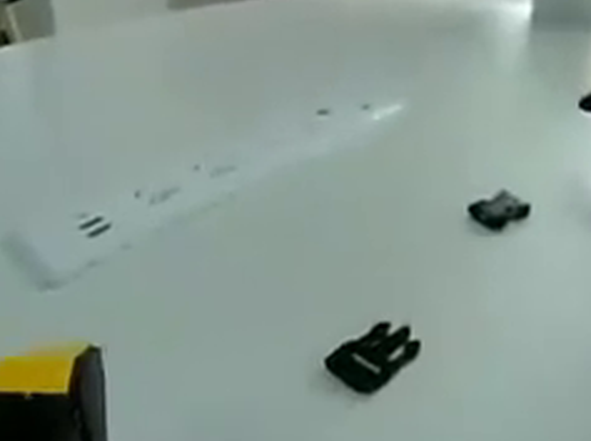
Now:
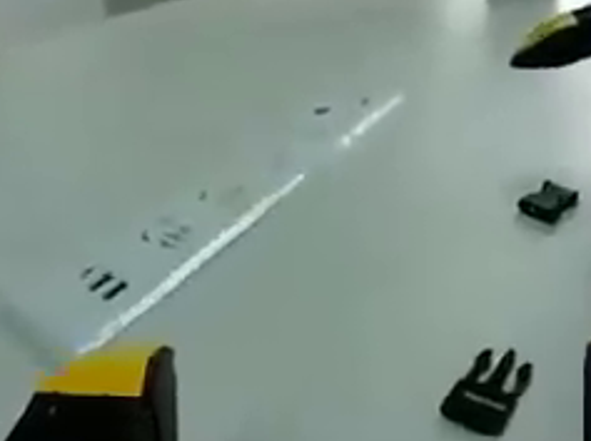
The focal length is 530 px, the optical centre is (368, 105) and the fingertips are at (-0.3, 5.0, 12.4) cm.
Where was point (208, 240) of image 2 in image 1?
[191, 203]
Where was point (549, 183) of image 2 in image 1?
[507, 193]
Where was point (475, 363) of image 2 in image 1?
[371, 331]
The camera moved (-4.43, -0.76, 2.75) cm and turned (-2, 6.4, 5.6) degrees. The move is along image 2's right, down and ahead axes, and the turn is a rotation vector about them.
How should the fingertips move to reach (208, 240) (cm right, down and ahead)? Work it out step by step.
In image 1: (191, 203)
Lens distortion: small
Corrected for the turn = (191, 203) rotated by (2, -6.4, -5.6) degrees = (134, 208)
Shift in x = 134 - 208 = -74 px
Pixels from centre = 134 - 368 = -234 px
Depth = (focal length · move right - pixels from centre · move ahead) / shift = (530 · (-4.43) - (-234) · 2.75) / (-74) = (-2347.9 - (-643.5)) / (-74) = -1704.4 / (-74) = 23.0 cm
Right of the camera ≈ -7.4 cm
Down from the camera ≈ 6.2 cm
From the fingertips = (right, down, depth) - fingertips = (-7.4, 6.2, 23.0) - (-0.3, 5.0, 12.4) = (-7.1, 1.2, 10.6) cm
Between the fingers? no
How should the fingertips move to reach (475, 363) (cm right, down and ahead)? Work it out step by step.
In image 1: (371, 331)
Lens distortion: significant, but it mostly cancels in the depth
Corrected for the turn = (371, 331) rotated by (2, -6.4, -5.6) degrees = (333, 312)
Shift in x = 333 - 475 = -142 px
Pixels from centre = 333 - 368 = -35 px
Depth = (focal length · move right - pixels from centre · move ahead) / shift = (530 · (-4.43) - (-35) · 2.75) / (-142) = (-2347.9 - (-96.25)) / (-142) = -2251.65 / (-142) = 15.9 cm
Right of the camera ≈ 3.5 cm
Down from the camera ≈ 8.7 cm
From the fingertips = (right, down, depth) - fingertips = (3.5, 8.7, 15.9) - (-0.3, 5.0, 12.4) = (3.8, 3.7, 3.5) cm
Between the fingers? no
